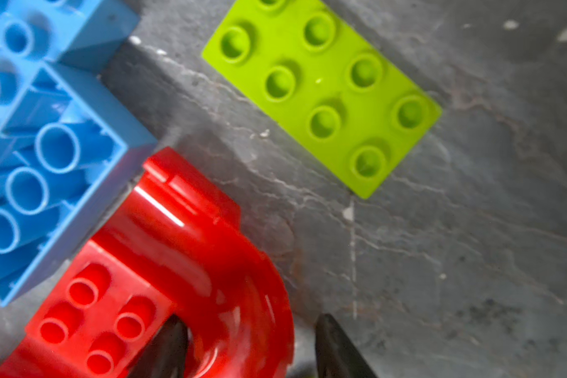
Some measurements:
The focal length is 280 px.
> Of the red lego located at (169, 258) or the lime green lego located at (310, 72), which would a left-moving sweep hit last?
the red lego
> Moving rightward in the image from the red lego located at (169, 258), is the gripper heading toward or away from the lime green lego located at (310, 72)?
toward
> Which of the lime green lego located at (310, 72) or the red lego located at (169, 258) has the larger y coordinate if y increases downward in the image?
the red lego
